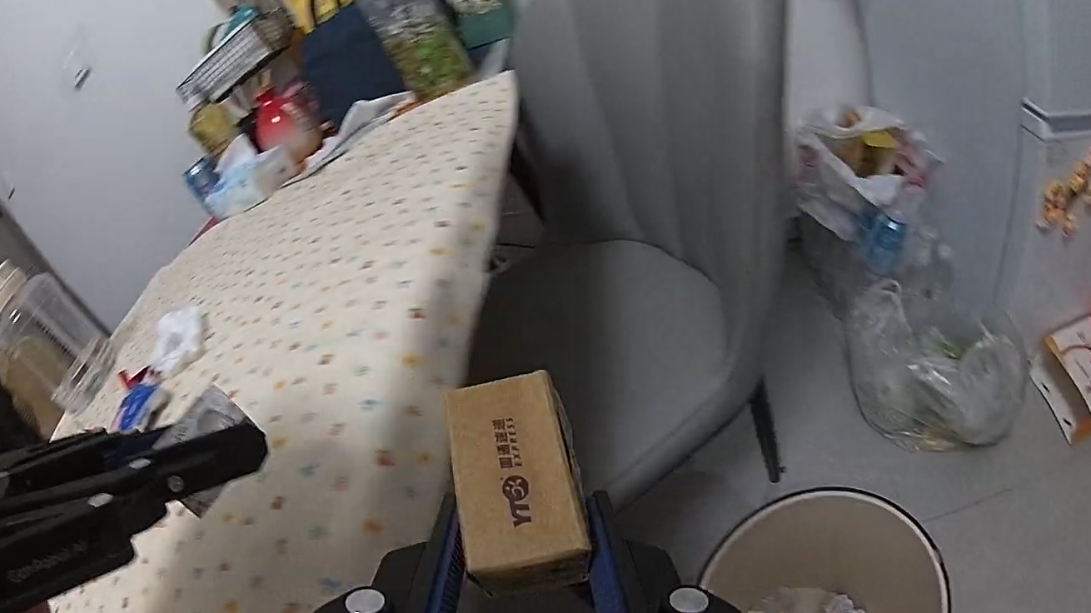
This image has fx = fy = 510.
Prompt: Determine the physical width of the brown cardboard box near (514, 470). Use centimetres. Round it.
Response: Close to 3 centimetres.

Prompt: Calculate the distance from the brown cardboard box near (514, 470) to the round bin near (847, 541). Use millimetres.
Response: Just about 499 millimetres.

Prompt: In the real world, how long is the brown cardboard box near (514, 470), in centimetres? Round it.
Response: My estimate is 5 centimetres.

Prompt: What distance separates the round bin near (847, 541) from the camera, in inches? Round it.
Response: Roughly 17 inches from the viewpoint.

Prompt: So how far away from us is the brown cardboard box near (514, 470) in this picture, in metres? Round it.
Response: About 0.11 metres.

